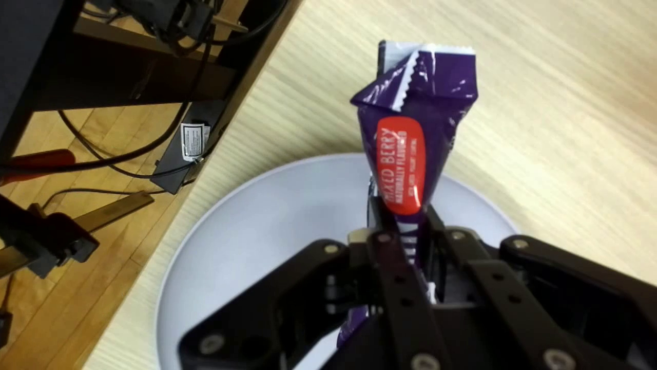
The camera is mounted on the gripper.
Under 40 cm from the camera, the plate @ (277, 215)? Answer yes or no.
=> yes
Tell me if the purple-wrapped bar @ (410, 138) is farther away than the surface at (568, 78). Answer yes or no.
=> no
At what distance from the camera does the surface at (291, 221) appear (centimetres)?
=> 25 cm
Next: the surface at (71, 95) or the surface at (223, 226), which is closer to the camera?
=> the surface at (223, 226)
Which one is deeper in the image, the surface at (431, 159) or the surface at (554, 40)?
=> the surface at (554, 40)
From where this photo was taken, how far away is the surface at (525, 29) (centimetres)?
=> 22 cm
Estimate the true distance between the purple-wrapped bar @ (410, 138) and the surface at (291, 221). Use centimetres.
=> 13 cm
